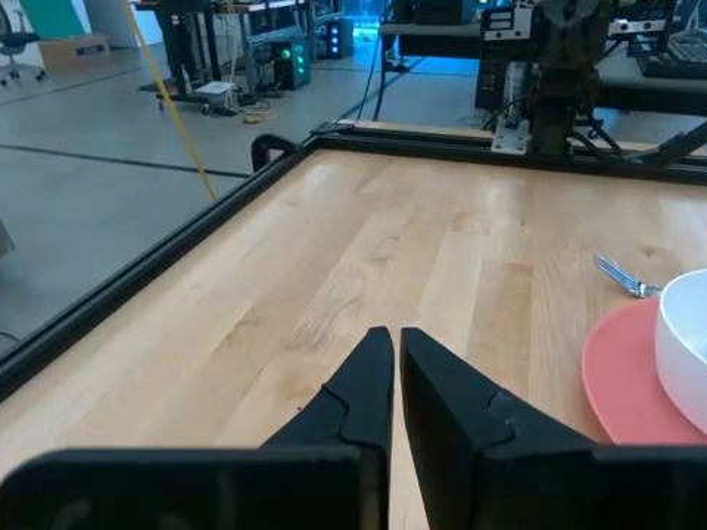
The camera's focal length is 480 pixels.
Operator: From the camera, how far is the spot at pixel (49,395), in meters?
Robot: 0.34 m
Operator: Work out how far the spot at pixel (227,83) is from the camera's viewpoint. I need it in meters.
Robot: 4.42 m
Operator: Judge whether the spot at pixel (684,411) lies more than 0.18 m away from the camera. (Y/N)
Robot: Y
Operator: Estimate the true distance between the spot at pixel (227,83) and the spot at pixel (684,411). I need it in meters.
Robot: 4.70 m
Operator: 0.1 m: is the spot at pixel (357,417) farther than that from the camera? (Y/N)
Robot: N
Operator: Determine whether the spot at pixel (100,190) or the spot at pixel (40,249) is closer to the camera.
Robot: The spot at pixel (40,249)
